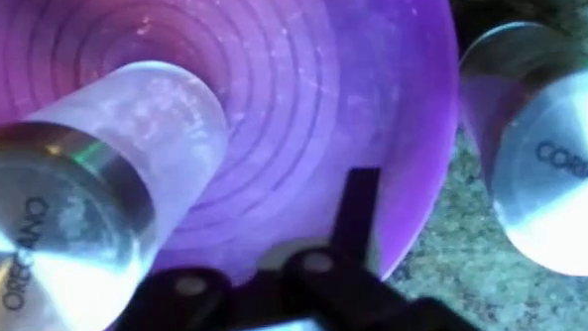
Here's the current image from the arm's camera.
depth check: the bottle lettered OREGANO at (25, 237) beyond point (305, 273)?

Yep

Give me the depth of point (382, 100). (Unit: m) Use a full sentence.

Point (382, 100) lies at roughly 0.224 metres from the camera.

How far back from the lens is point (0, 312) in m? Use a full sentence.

The camera is separated from point (0, 312) by 0.153 metres.

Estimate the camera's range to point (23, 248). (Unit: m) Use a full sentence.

The depth of point (23, 248) is 0.150 metres.

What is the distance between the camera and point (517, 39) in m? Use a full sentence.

Judging by eye, point (517, 39) is 0.187 metres from the camera.

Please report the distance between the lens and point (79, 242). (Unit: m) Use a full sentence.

In camera coordinates, point (79, 242) has a depth of 0.150 metres.

